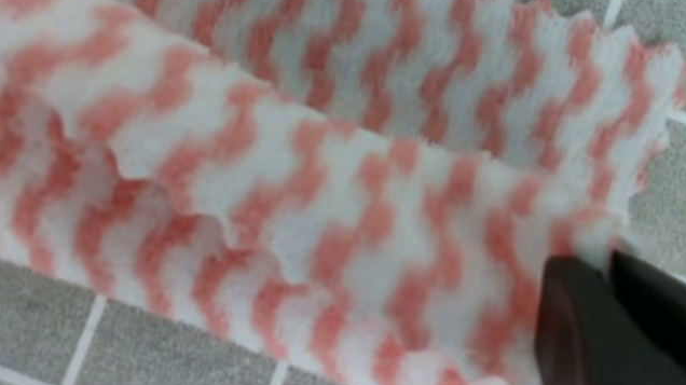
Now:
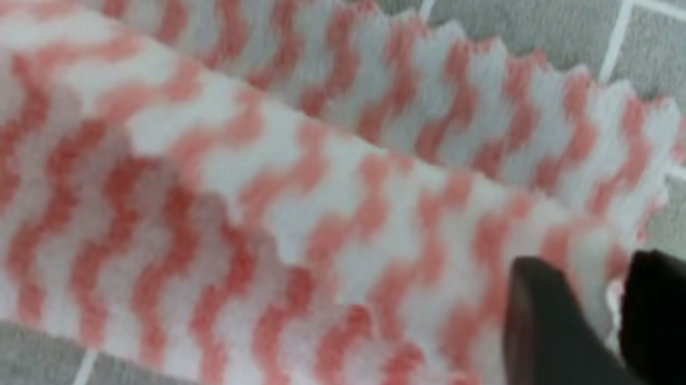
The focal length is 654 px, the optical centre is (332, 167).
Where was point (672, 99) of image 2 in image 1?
[675, 45]
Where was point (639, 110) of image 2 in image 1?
[642, 55]
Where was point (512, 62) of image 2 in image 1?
[518, 8]
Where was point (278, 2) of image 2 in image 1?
out of view
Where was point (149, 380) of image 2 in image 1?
[160, 317]
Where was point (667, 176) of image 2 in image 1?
[668, 120]
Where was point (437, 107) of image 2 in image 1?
[442, 53]
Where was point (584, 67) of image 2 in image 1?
[588, 13]
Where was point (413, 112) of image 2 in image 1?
[418, 58]
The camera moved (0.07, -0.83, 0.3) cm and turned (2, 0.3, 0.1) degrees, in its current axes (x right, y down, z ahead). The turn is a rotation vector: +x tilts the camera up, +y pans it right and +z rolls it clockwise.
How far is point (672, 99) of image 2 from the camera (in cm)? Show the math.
In image 1: (675, 45)
Lens distortion: small
With the camera's turn undone = (675, 45) rotated by (-2, -0.3, -0.1) degrees = (668, 68)
Parallax in y = 68 - 99 = -31 px
Pixels from centre = 68 - 167 = -99 px
Depth = (focal length × move down - pixels from centre × move ahead) / parallax = (654 × (-0.83) - (-99) × 0.3) / (-31) = (-542.82 - (-29.7)) / (-31) = -513.12 / (-31) = 16.6 cm
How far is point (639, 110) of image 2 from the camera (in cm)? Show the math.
In image 1: (642, 55)
Lens distortion: small
With the camera's turn undone = (642, 55) rotated by (-2, -0.3, -0.1) degrees = (636, 78)
Parallax in y = 78 - 110 = -32 px
Pixels from centre = 78 - 167 = -89 px
Depth = (focal length × move down - pixels from centre × move ahead) / parallax = (654 × (-0.83) - (-89) × 0.3) / (-32) = (-542.82 - (-26.7)) / (-32) = -516.12 / (-32) = 16.1 cm
